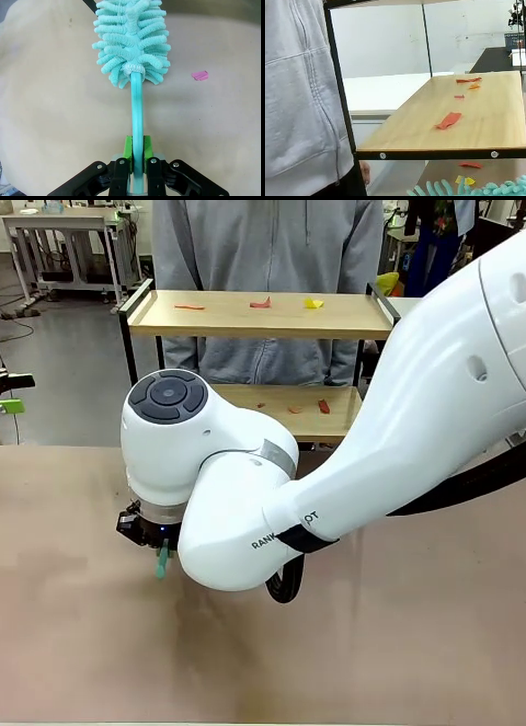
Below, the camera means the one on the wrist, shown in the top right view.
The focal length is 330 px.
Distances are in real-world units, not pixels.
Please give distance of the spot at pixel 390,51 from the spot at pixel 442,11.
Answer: 91.3 centimetres
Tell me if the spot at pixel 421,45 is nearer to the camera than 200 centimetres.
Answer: nope
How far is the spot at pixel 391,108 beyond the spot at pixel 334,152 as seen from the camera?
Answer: 49.1 centimetres
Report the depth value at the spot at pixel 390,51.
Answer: 303.9 centimetres
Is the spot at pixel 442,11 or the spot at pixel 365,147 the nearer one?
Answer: the spot at pixel 365,147
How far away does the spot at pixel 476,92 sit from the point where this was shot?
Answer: 55.2 centimetres
